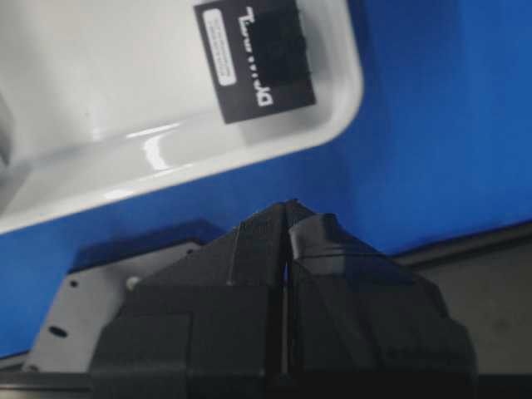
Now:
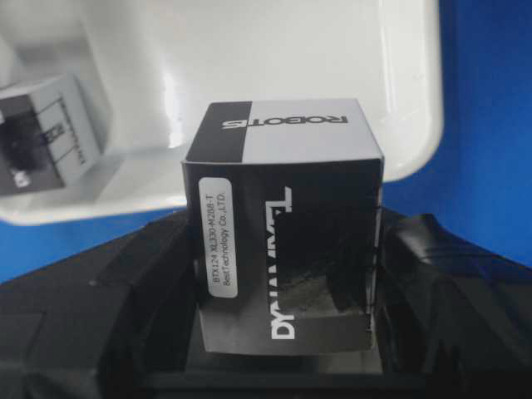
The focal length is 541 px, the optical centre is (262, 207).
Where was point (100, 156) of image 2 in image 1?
[6, 168]
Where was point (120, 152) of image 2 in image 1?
[28, 159]
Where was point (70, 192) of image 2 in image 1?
out of view
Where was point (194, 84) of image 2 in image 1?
[98, 76]
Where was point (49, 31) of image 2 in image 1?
out of view
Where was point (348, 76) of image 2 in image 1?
hidden
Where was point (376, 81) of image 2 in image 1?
hidden
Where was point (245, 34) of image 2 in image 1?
[144, 17]
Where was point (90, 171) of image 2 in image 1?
out of view
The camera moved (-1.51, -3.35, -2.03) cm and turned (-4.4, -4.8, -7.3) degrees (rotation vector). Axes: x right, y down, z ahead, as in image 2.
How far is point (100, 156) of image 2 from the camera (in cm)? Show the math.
In image 1: (6, 168)
Lens distortion: small
Without the rotation = (6, 168) rotated by (4.4, 4.8, 7.3) degrees = (66, 99)
Disparity in y = 99 - 156 = -57 px
Pixels from centre = 99 - 207 = -108 px
Depth = (focal length * move down - pixels from centre * move ahead) / disparity = (541 * (-3.35) - (-108) * (-2.03)) / (-57) = (-1812.35 - 219.24) / (-57) = -2031.59 / (-57) = 35.6 cm
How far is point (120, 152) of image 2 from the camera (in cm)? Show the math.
In image 1: (28, 159)
Lens distortion: small
Without the rotation = (28, 159) rotated by (4.4, 4.8, 7.3) degrees = (88, 93)
Disparity in y = 93 - 152 = -59 px
Pixels from centre = 93 - 207 = -114 px
Depth = (focal length * move down - pixels from centre * move ahead) / disparity = (541 * (-3.35) - (-114) * (-2.03)) / (-59) = (-1812.35 - 231.42) / (-59) = -2043.77 / (-59) = 34.6 cm
